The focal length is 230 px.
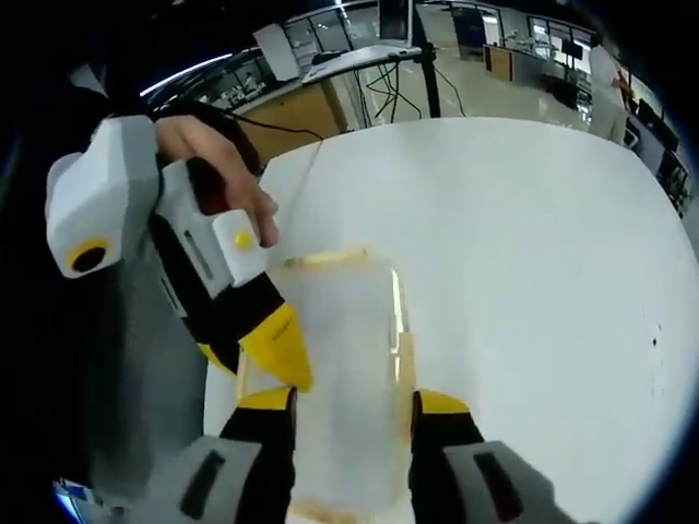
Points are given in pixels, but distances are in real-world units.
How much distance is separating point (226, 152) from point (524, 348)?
26.2cm

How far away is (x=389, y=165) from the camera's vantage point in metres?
0.315

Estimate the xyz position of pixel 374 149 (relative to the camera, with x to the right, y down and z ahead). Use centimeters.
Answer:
(4.1, -22.7, 35.0)

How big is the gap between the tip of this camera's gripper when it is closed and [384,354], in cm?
6.9

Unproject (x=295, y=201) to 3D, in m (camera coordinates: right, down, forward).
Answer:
(-0.085, -0.122, 0.334)

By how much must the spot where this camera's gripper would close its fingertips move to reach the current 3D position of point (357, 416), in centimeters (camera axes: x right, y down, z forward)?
(-0.5, 6.1, 4.5)

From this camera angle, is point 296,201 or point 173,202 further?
point 296,201

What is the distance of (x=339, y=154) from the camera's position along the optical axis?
37.0 cm

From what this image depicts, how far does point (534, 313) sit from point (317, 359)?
0.214 metres

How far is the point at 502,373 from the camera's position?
152 mm

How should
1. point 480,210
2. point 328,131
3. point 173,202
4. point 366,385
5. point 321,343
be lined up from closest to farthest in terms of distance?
point 173,202
point 366,385
point 321,343
point 480,210
point 328,131

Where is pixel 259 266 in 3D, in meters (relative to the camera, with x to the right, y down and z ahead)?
(-0.038, -0.006, 0.092)

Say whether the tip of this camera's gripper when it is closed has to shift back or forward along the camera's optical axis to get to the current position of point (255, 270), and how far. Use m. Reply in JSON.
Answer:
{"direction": "back", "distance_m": 0.038}

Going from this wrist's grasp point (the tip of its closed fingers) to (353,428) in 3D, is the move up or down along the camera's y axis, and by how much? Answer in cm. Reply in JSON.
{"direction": "down", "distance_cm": 7.1}

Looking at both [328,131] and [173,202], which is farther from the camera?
[328,131]

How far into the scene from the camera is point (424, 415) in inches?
3.07

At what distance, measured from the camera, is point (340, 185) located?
0.322 metres

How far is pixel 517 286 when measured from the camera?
0.183m

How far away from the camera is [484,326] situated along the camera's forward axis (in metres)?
0.177

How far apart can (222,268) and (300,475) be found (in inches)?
7.84

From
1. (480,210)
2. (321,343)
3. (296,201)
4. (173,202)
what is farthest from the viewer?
(296,201)

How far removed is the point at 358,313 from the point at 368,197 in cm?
16.1

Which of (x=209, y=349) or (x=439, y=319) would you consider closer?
(x=209, y=349)

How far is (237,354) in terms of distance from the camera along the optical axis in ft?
0.488

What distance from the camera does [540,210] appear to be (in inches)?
8.27

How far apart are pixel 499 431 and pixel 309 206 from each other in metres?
0.349

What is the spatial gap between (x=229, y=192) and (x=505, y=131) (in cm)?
48.4
